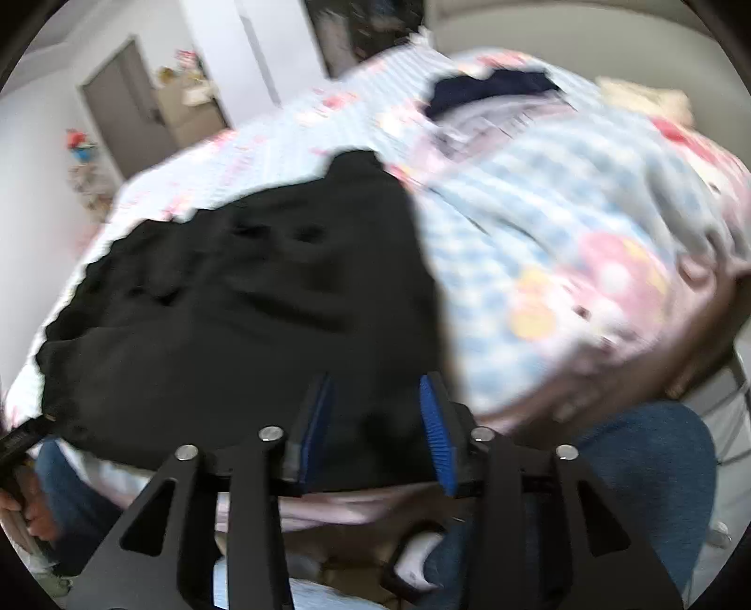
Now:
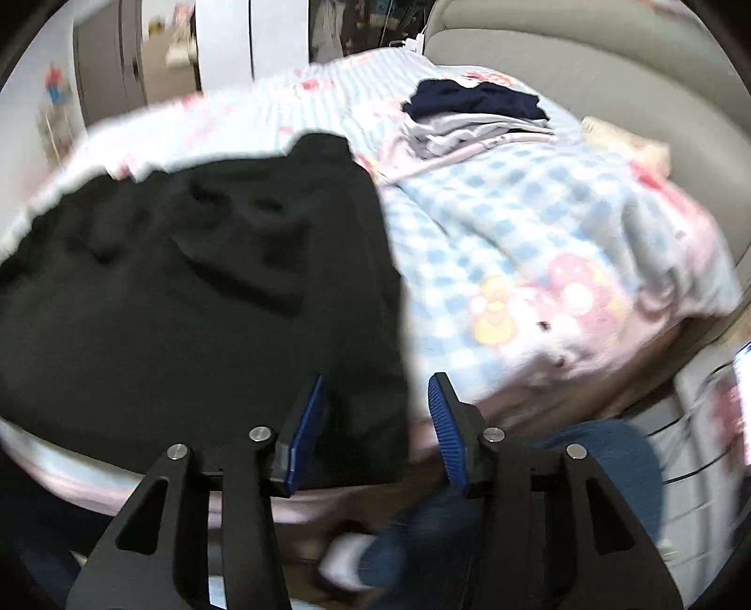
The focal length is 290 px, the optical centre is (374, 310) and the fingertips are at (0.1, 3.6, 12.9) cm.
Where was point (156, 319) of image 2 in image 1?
[216, 348]
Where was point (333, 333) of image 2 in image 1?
[373, 345]
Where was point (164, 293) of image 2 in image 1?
[225, 325]
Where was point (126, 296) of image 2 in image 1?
[190, 331]
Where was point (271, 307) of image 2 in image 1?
[321, 327]
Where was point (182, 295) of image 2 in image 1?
[237, 325]
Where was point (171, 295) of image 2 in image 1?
[231, 326]
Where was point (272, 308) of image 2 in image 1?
[322, 328]
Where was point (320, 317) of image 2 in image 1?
[361, 331]
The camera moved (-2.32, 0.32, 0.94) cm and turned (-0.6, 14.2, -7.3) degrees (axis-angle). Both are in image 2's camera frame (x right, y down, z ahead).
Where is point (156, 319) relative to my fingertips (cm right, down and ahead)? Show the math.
Match in image 1: (216, 348)
Lens distortion: too large to triangulate
Depth by eye ≈ 16.2 cm
Right of the camera ≈ -15.5 cm
Down from the camera ≈ 0.6 cm
Offset = (right, down, depth) - fingertips = (-15.5, 0.6, 16.2) - (0.1, 3.6, 12.9) = (-15.6, -3.0, 3.3) cm
Between the fingers? no
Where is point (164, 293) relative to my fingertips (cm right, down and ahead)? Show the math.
Match in image 1: (225, 325)
Lens distortion: too large to triangulate
Depth by eye ≈ 17.3 cm
Right of the camera ≈ -15.5 cm
Down from the camera ≈ -1.3 cm
Offset = (right, down, depth) - fingertips = (-15.5, -1.3, 17.3) - (0.1, 3.6, 12.9) = (-15.6, -4.9, 4.4) cm
Between the fingers? no
